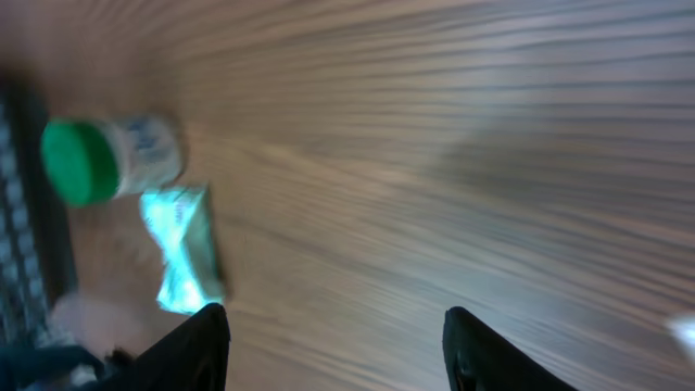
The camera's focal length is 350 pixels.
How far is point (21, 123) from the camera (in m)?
0.420
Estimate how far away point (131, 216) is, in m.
0.407
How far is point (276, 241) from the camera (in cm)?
29.7
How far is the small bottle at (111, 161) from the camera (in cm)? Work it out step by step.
Physical size ≈ 6.1 cm
Edges: (110, 122), (113, 198)
Apparent size = √((113 - 110)² + (198 - 122)²) = 76 px
Depth = focal length · physical size / apparent size = 350 · 6.1 / 76 = 28.1 cm
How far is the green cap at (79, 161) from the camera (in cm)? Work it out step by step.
Physical size ≈ 6.3 cm
Edges: (71, 121), (88, 203)
Apparent size = √((88 - 71)² + (203 - 121)²) = 84 px
Depth = focal length · physical size / apparent size = 350 · 6.3 / 84 = 26.2 cm
